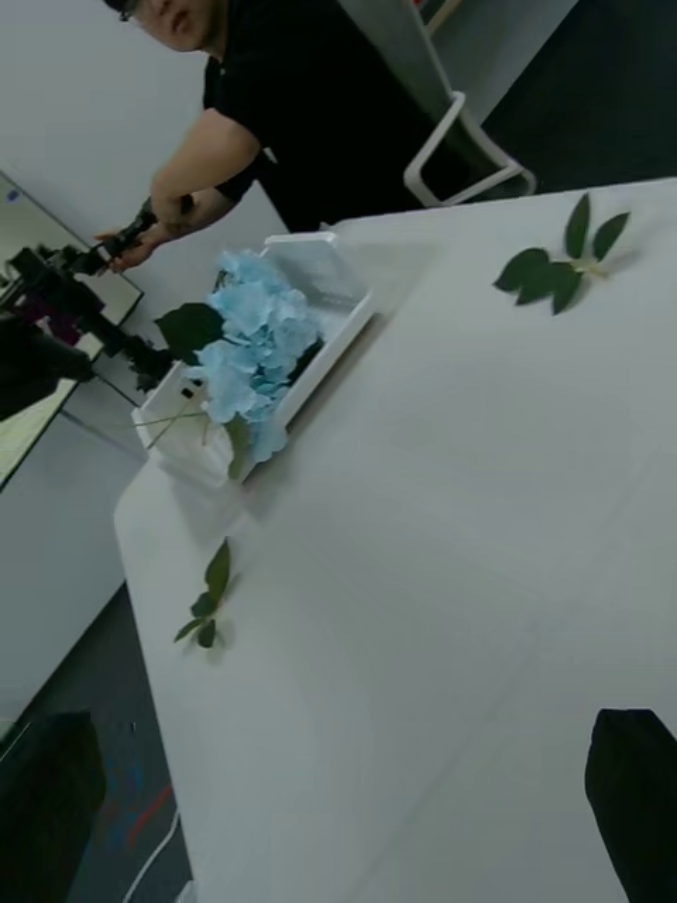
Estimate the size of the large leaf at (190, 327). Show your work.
True size ≈ 7.4 cm
Endpoints: (170, 348), (211, 308)
Size in pixels = √((211 - 170)² + (348 - 308)²) = 57 px
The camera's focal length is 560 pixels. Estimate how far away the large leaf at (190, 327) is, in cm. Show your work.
Depth = focal length · true size / size in pixels = 560 · 7.4 / 57 = 72.7 cm
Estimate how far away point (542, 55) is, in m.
2.849
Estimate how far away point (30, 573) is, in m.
2.441
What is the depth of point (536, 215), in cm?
61.5
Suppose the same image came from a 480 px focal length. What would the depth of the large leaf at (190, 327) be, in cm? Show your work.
Depth = focal length · true size / size in pixels = 480 · 7.4 / 57 = 62.3 cm
